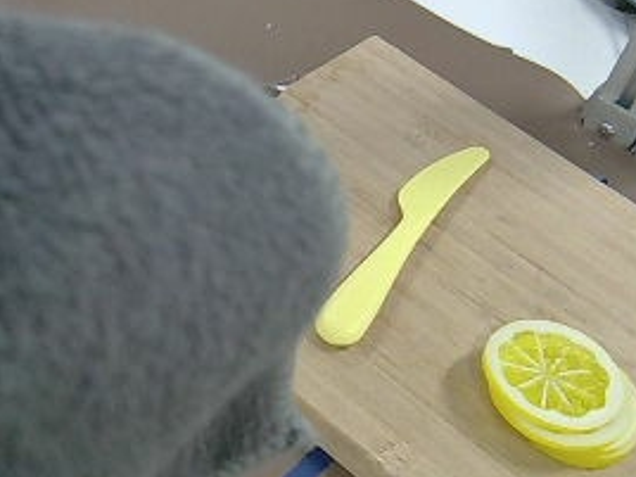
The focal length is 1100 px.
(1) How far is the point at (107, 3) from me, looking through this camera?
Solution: 65.0 centimeters
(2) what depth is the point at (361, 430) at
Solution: 45.5 centimeters
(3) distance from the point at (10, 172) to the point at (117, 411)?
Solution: 2.2 centimeters
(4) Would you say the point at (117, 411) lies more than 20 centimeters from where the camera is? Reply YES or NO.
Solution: NO
